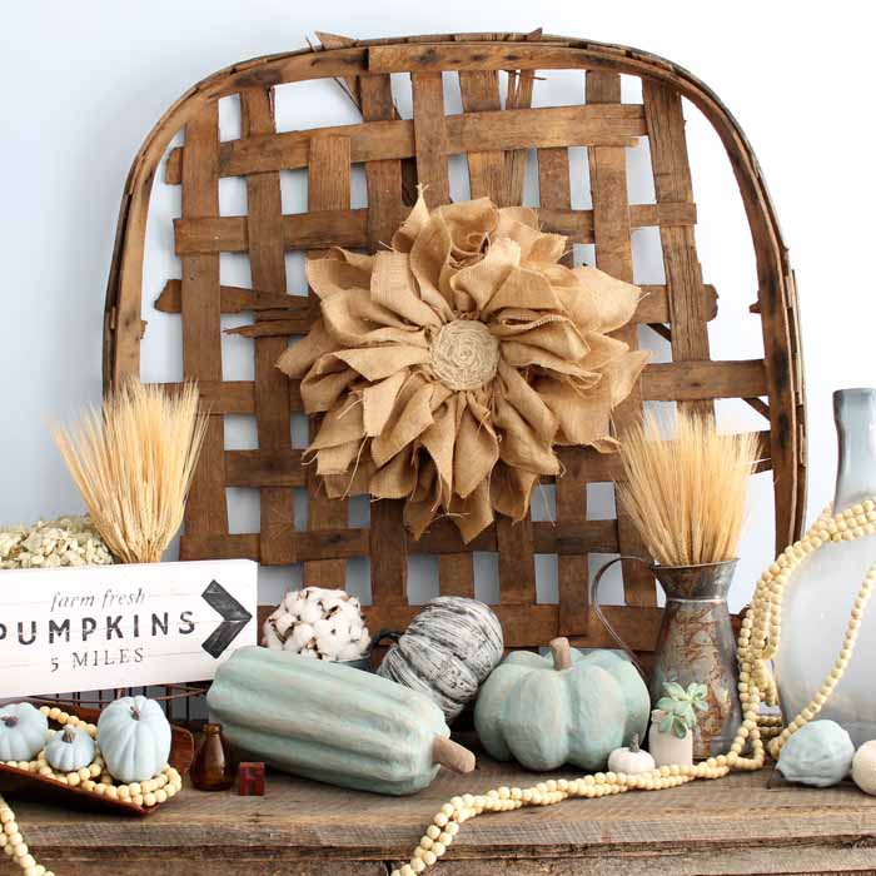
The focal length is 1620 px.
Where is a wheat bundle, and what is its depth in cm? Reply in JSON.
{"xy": [135, 464], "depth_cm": 212.7}
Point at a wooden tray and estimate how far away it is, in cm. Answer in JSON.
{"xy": [374, 223], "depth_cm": 236.4}
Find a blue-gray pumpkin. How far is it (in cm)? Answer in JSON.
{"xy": [561, 707], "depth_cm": 194.4}
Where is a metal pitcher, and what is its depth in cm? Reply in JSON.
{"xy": [693, 647], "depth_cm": 202.8}
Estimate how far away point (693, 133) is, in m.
2.429
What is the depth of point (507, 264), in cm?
217.7
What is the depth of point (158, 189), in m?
2.446
